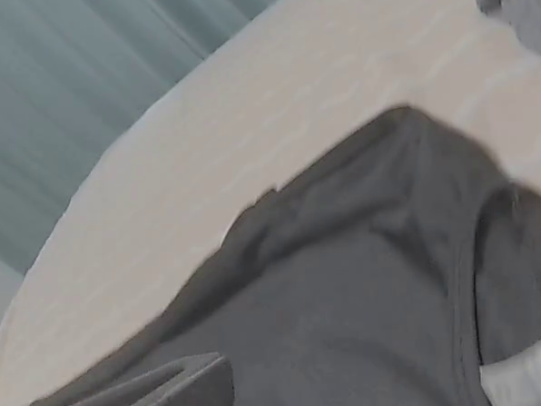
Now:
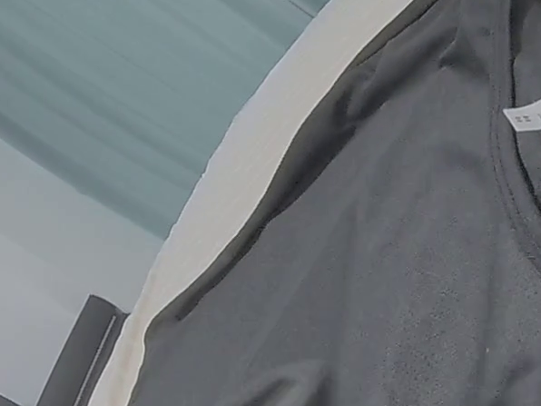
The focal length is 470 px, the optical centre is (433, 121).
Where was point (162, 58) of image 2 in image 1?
[33, 71]
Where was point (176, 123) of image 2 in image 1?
[37, 143]
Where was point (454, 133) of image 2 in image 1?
[403, 347]
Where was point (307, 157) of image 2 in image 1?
[208, 291]
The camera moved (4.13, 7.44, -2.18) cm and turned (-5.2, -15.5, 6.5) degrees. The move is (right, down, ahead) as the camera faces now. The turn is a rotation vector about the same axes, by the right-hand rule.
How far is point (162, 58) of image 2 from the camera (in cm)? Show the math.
In image 1: (33, 71)
Lens distortion: too large to triangulate
Depth ≈ 176.0 cm
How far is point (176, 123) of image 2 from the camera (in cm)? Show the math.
In image 1: (37, 143)
Lens distortion: too large to triangulate
Depth ≈ 195.8 cm
